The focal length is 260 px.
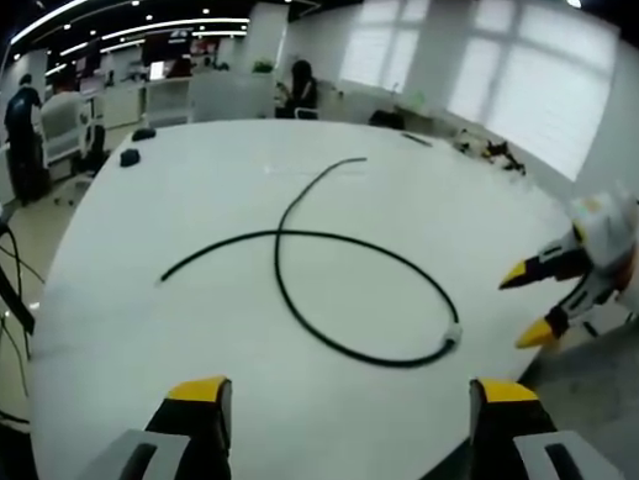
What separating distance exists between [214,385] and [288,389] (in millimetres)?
142

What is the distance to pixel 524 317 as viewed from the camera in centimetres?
31.8

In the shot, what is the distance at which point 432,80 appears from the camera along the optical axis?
2339mm

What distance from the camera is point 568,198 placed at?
4.662 ft

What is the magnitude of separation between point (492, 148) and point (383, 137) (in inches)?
35.88

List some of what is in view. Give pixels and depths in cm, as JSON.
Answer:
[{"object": "gland", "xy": [450, 336], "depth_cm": 26.1}]

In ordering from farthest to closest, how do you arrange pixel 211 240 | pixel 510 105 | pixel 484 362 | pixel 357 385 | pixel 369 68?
pixel 369 68 → pixel 510 105 → pixel 211 240 → pixel 484 362 → pixel 357 385

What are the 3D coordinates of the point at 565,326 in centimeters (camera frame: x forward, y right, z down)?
(17.6, 26.4, 8.7)

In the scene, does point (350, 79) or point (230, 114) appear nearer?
point (230, 114)

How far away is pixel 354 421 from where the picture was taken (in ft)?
0.619

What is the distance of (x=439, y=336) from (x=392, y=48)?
360.4cm

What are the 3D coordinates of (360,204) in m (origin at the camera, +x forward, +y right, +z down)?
(0.515, 0.081, -0.072)

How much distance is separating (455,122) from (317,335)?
9.119 ft

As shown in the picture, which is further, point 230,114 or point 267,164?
point 230,114

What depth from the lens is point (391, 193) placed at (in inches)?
23.25

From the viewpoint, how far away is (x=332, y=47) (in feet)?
11.622

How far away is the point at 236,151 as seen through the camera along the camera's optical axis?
662mm

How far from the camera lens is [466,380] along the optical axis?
0.747 feet
